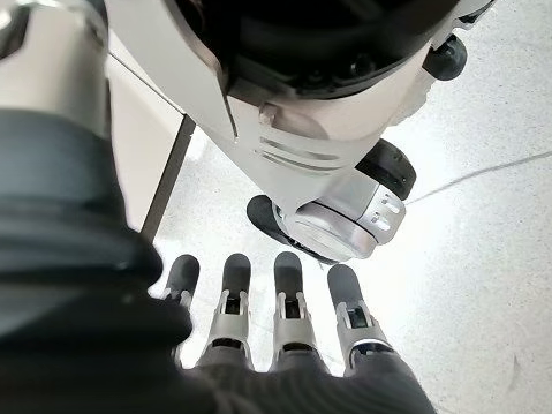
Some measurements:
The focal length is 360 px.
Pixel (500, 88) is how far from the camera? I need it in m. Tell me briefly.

The depth of pixel (500, 88) is 0.563 metres.

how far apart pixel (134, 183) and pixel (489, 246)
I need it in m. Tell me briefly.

Straight-line distance, pixel (134, 183) to pixel (489, 246): 0.512 metres.

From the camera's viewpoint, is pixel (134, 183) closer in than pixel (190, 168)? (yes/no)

yes

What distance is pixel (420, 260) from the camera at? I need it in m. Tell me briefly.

The range from the camera to pixel (420, 260) is 0.548 metres.

